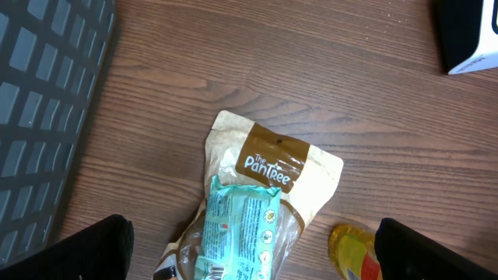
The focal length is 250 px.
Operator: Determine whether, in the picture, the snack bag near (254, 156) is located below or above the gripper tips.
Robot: The snack bag near (254, 156) appears above the gripper tips in the picture.
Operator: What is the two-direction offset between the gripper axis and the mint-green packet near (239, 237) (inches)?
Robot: Move 0.4 inches to the left and 4.6 inches down.
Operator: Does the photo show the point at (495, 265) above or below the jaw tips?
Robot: In the photo, the point at (495, 265) is below the jaw tips.
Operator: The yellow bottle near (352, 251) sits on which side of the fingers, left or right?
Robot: Right, that's it.
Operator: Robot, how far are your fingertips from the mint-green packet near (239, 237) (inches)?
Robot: 6.2 inches.
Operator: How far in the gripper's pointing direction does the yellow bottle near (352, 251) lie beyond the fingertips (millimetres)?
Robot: 108 millimetres in the pointing direction.
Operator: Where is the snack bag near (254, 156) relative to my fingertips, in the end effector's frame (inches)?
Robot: In the end effector's own frame, reaching the snack bag near (254, 156) takes a move of 0.2 inches to the right, 2.5 inches down and 6.5 inches forward.
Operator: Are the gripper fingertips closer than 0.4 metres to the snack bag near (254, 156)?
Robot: yes
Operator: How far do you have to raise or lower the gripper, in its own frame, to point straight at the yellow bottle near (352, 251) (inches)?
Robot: In the end effector's frame, the vertical correction needed to align with the yellow bottle near (352, 251) is 5.5 inches down.
